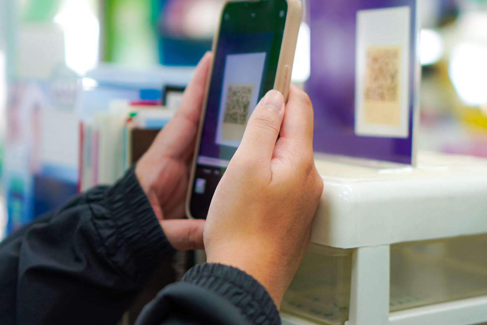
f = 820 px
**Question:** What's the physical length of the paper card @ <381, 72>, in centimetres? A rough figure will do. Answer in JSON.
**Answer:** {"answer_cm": 10}

